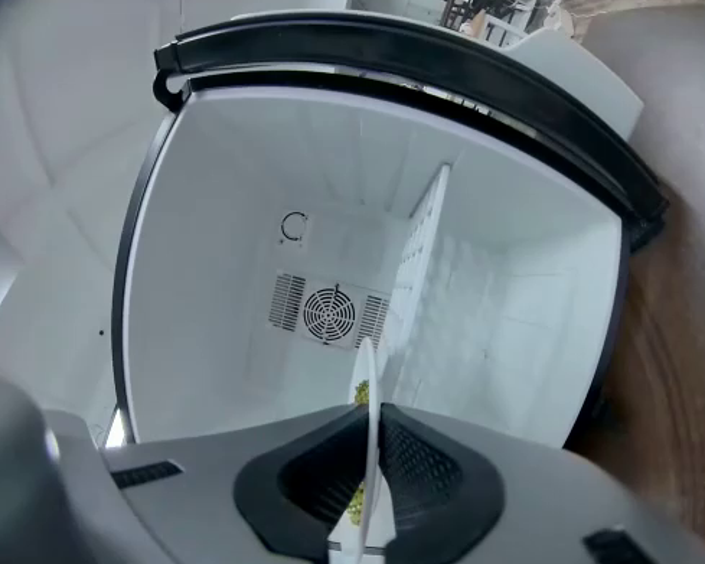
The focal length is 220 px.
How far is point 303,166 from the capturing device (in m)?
0.244

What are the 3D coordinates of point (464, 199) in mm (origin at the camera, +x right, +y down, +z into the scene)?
(117, -90, 207)

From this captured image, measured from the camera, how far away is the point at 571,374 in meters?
0.133

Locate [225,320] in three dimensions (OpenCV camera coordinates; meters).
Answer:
(-0.186, 0.054, 0.297)

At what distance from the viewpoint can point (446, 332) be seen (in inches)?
12.75

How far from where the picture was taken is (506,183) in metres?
0.154

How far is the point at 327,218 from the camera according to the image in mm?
344

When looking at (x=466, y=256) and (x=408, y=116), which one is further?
(x=466, y=256)

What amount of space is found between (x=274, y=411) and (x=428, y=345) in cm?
28.2

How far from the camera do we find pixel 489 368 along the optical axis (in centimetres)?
26.6

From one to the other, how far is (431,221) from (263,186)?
0.252 meters

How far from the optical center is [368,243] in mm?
337

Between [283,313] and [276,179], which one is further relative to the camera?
[283,313]

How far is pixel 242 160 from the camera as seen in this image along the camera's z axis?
0.234 meters

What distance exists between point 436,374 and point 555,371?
0.638 feet

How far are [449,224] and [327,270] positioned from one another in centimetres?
19.3

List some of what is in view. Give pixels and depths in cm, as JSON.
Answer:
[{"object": "round fan grille", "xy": [327, 312], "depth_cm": 33.5}]

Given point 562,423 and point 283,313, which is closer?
point 562,423
